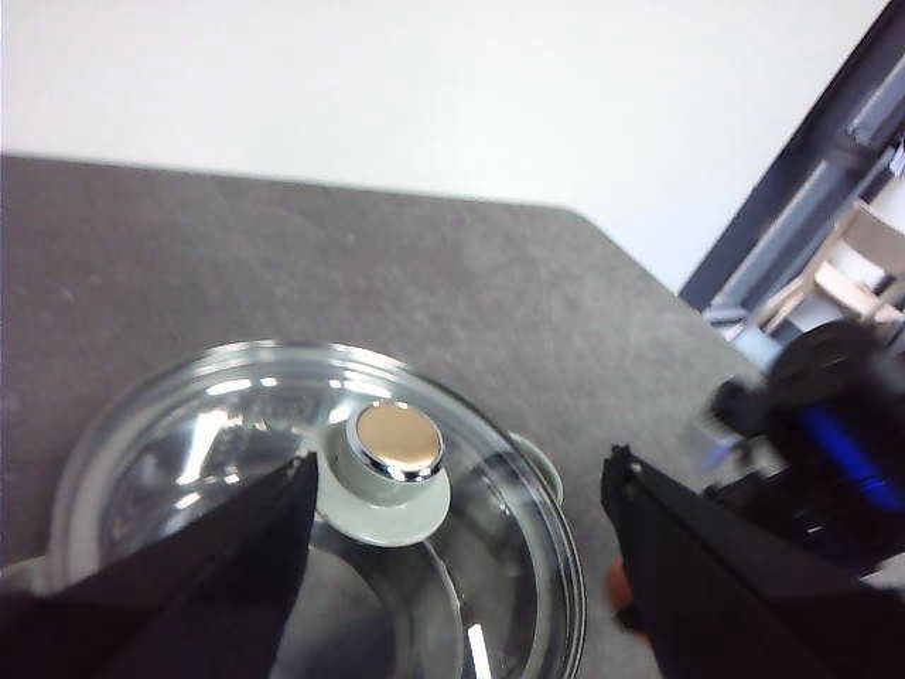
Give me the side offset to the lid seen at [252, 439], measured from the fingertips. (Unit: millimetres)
118 mm left

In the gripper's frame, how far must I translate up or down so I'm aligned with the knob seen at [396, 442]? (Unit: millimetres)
65 mm down

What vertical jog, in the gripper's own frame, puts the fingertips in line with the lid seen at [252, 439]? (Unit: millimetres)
106 mm down

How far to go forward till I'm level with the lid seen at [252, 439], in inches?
8.0 in

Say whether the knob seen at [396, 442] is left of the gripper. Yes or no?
yes

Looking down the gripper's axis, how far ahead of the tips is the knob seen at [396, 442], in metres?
0.127 m

